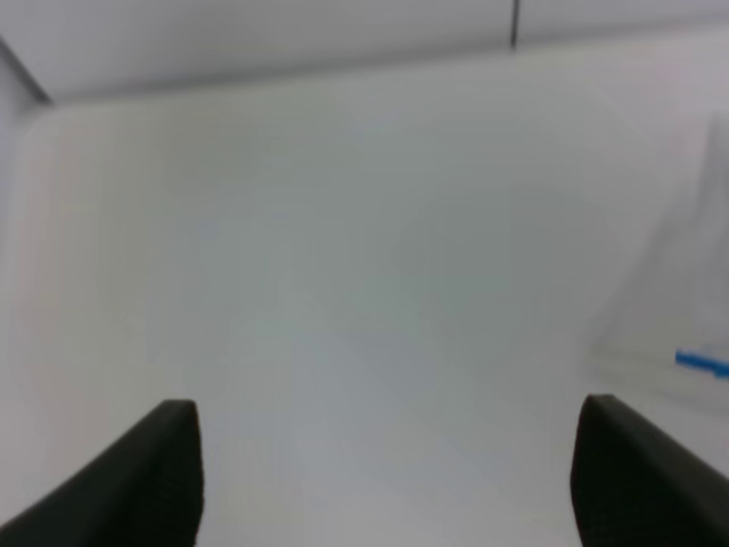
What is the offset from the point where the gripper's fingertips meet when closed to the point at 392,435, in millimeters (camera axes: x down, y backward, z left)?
(73, -326, -11)

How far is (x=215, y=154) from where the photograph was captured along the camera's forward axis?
586mm

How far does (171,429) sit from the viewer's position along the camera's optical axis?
10.7cm

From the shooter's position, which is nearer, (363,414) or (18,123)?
(363,414)

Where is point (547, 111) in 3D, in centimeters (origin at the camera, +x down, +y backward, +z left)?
(-13.5, -56.4, -14.3)

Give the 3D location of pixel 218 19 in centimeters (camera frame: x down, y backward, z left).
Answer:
(-20.6, -55.8, 12.2)

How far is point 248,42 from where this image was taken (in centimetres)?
57.9

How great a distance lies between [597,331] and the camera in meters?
0.467

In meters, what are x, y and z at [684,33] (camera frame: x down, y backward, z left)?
(-0.205, -0.585, -0.263)

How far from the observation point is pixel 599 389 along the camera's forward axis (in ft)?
1.469

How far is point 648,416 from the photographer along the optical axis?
436 millimetres

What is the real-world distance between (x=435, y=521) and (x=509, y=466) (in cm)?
5.7

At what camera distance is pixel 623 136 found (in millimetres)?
542

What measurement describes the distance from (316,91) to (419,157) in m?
0.121

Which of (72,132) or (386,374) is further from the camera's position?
(72,132)

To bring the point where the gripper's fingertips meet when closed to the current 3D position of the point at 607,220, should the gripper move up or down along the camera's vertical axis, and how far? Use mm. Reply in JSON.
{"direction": "up", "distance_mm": 72}

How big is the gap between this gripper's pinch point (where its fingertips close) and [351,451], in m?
0.335

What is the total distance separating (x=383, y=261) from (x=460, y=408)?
0.126 metres

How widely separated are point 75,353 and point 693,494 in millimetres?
494

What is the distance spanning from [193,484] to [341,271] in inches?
15.69

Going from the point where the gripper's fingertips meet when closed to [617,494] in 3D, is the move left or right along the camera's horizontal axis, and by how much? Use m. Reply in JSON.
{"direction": "right", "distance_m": 0.034}

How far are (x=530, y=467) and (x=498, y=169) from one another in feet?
0.760

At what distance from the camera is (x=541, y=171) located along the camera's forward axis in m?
0.535

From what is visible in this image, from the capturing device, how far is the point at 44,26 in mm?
562
